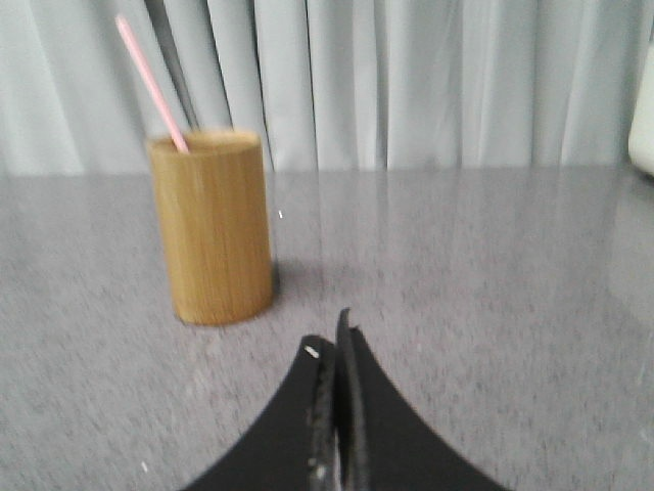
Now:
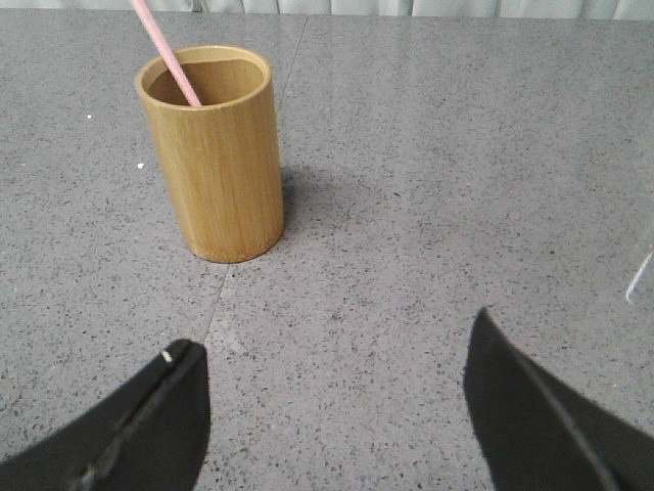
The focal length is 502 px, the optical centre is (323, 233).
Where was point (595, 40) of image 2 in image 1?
[547, 177]
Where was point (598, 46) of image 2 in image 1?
[550, 181]
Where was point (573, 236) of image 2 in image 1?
[550, 297]
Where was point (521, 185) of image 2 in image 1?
[496, 265]
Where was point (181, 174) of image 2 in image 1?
[178, 223]
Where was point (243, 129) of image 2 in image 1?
[236, 176]
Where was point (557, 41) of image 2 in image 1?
[514, 179]
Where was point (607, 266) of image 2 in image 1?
[587, 316]
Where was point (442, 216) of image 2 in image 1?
[424, 287]
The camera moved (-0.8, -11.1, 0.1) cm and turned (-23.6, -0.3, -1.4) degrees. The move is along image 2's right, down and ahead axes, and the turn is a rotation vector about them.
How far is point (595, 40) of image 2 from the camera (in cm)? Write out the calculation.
In image 1: (547, 177)
Lens distortion: small
Without the rotation = (547, 177) rotated by (23.6, 0.3, 1.4) degrees = (587, -50)
Shift in y = -50 - 40 = -90 px
Pixels from centre = -50 - 233 = -283 px
Depth = (focal length * move down - pixels from centre * move ahead) / shift = (502 * (-11.1) - (-283) * 0.1) / (-90) = (-5572.2 - (-28.3)) / (-90) = -5543.9 / (-90) = 61.6 cm
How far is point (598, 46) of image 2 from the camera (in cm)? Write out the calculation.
In image 1: (550, 181)
Lens distortion: small
Without the rotation = (550, 181) rotated by (23.6, 0.3, 1.4) degrees = (590, -45)
Shift in y = -45 - 46 = -91 px
Pixels from centre = -45 - 233 = -278 px
Depth = (focal length * move down - pixels from centre * move ahead) / shift = (502 * (-11.1) - (-278) * 0.1) / (-91) = (-5572.2 - (-27.8)) / (-91) = -5544.4 / (-91) = 60.9 cm
